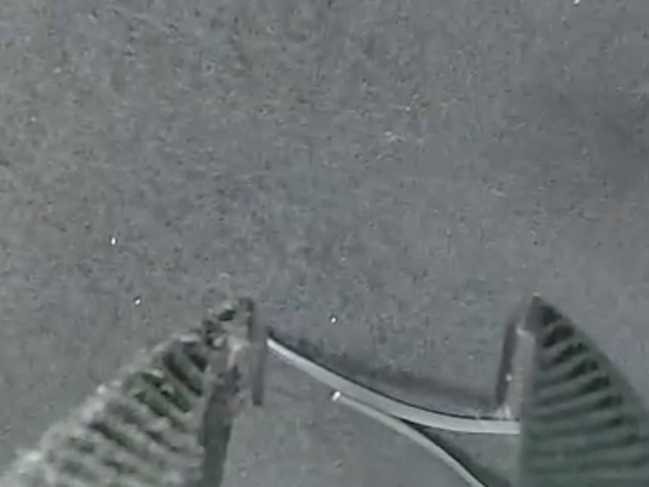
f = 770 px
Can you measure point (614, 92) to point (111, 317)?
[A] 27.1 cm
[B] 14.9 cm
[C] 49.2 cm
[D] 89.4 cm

[B]

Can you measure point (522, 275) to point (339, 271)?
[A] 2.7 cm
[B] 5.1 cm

[B]

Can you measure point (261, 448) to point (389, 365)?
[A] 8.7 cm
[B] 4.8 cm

[B]

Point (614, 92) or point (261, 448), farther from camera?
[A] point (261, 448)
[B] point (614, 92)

[A]

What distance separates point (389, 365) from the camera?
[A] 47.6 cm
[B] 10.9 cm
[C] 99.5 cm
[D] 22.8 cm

[D]

